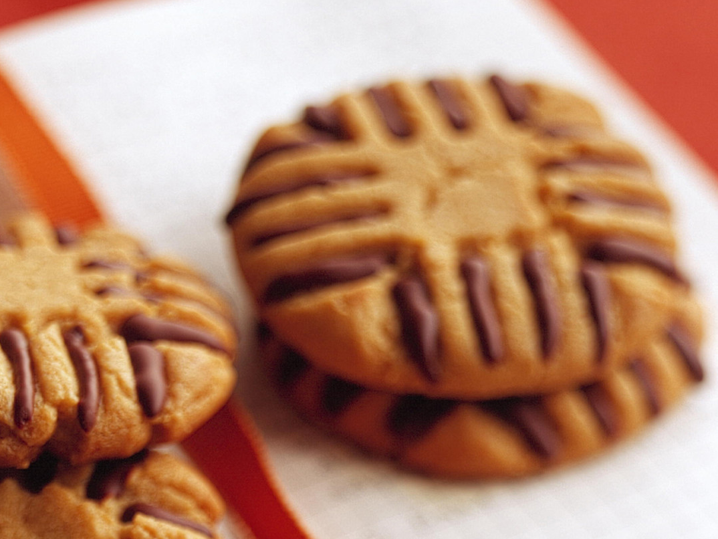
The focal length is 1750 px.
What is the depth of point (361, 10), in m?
0.323
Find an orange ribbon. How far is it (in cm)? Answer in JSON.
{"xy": [232, 422], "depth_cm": 25.6}
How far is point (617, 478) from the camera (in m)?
0.259
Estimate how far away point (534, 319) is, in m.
0.241
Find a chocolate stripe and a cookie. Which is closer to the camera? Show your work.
Chocolate stripe: at (294, 190), depth: about 25.4 cm
Cookie: at (3, 342), depth: about 21.7 cm
Depths: 21.7 < 25.4
Closer: cookie
